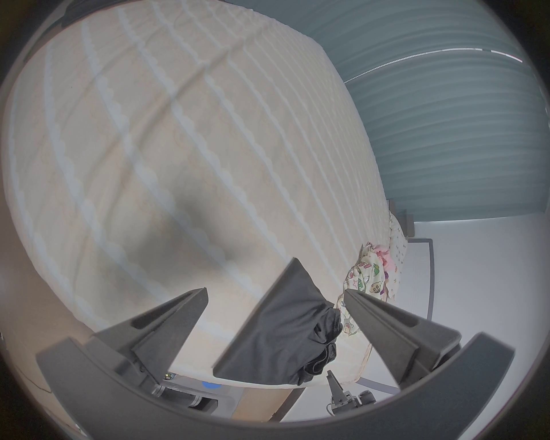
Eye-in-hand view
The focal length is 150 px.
Find the distance between the spot at pixel (355, 217) and the camera. Use centimetres.
Answer:
50.3
Distance of the spot at pixel (153, 289) from the lens? Use centimetres.
Answer:
12.1
Depth check: is the spot at pixel (162, 202) in front of the spot at pixel (320, 120) from the camera's point of view?
Answer:
Yep.
Which is closer to the camera if you compare the spot at pixel (322, 100) and the spot at pixel (270, 155)?
Answer:
spot at pixel (270, 155)
Quick one: depth of the spot at pixel (260, 192)? Use centimetres.
Answer:
22.3
Quick check: how far is the spot at pixel (320, 120) from the spot at pixel (322, 100)? Use centimetres.
Answer:
12.1
